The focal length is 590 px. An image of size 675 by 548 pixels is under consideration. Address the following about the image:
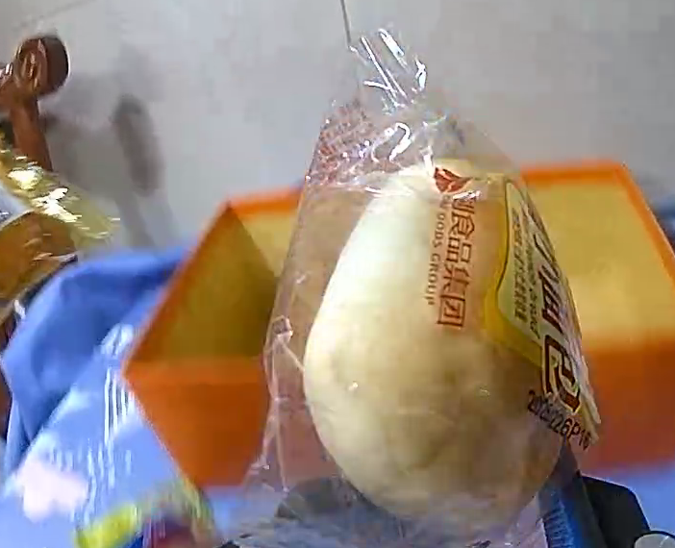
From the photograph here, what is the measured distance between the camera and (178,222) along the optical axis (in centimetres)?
72.8

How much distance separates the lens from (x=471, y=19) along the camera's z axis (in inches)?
18.64

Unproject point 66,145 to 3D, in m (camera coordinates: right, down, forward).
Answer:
(-0.369, -0.168, 0.724)

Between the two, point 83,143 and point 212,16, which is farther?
point 83,143

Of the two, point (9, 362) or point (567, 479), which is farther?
point (9, 362)

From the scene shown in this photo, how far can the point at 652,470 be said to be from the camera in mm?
313

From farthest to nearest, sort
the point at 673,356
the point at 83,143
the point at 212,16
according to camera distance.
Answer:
the point at 83,143 → the point at 212,16 → the point at 673,356

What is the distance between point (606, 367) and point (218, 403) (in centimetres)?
21.2

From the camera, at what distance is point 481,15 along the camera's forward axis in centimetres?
46.8

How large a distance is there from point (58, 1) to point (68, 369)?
0.42m

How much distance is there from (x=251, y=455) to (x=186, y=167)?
0.42m

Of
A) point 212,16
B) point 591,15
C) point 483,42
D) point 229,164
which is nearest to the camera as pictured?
point 591,15

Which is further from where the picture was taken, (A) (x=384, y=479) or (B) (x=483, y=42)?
(B) (x=483, y=42)

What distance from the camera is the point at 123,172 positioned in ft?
2.34

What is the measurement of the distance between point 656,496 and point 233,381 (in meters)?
0.26

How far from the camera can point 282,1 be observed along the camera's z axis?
52.3cm

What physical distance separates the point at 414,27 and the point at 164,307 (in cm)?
31.9

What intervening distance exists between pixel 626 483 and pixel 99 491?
382mm

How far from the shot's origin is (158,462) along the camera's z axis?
43.1cm

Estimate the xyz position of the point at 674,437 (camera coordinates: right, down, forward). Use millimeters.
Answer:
(192, 97, 294)

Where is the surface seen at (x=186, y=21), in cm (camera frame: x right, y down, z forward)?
(-16.8, -25.9, 56.8)

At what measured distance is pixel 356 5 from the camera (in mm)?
502

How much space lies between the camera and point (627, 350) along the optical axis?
0.26 metres
